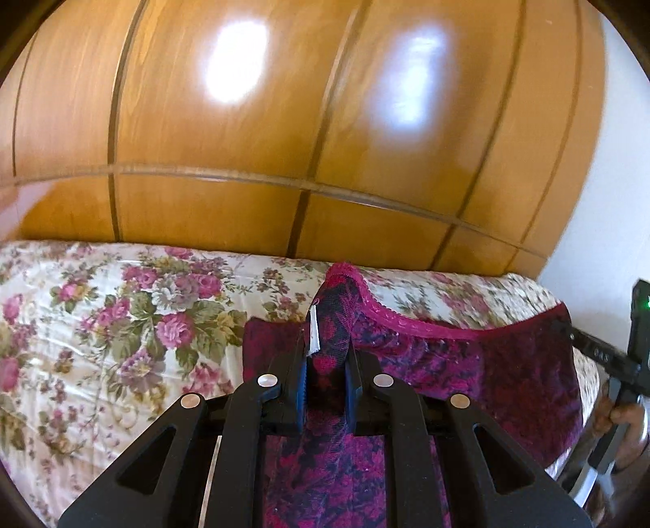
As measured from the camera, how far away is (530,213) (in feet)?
2.039

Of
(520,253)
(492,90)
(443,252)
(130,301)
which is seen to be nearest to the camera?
(130,301)

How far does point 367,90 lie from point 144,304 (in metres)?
0.493

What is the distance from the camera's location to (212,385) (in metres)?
0.238

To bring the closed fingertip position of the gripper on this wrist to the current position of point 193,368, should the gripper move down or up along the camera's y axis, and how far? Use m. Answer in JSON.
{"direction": "down", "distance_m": 0.078}

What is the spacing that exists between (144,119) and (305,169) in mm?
317

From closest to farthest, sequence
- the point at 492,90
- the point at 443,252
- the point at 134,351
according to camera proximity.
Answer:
the point at 134,351 < the point at 492,90 < the point at 443,252

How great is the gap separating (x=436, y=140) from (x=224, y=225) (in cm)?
46.1

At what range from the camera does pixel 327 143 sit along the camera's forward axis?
1.326 ft

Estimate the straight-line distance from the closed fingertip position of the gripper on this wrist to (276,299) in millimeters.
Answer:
248

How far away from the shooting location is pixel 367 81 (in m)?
0.342

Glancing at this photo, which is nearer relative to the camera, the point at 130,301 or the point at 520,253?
the point at 130,301

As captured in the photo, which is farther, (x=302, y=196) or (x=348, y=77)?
(x=302, y=196)

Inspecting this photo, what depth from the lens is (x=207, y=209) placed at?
1.391 feet

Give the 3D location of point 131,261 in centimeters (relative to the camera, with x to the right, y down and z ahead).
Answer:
(-32.9, -1.7, 33.3)

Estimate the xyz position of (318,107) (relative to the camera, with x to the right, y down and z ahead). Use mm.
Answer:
(-12, -277, 360)

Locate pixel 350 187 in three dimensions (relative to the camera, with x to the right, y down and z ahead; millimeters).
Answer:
(48, -161, 465)

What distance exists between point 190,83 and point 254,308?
383 millimetres

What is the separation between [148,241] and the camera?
423 millimetres

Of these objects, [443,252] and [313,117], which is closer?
[313,117]

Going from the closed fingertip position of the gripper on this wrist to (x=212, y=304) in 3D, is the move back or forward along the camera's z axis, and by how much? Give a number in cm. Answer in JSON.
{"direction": "forward", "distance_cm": 19.2}

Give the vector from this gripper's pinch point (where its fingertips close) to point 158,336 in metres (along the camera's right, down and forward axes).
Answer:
(-0.208, 0.047, 0.126)

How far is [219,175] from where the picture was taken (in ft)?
1.288

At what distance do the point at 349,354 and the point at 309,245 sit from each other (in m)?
0.439

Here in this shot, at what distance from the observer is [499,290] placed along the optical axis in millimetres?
633

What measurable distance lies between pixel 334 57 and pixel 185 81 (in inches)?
9.78

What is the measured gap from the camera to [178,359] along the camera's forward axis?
0.808ft
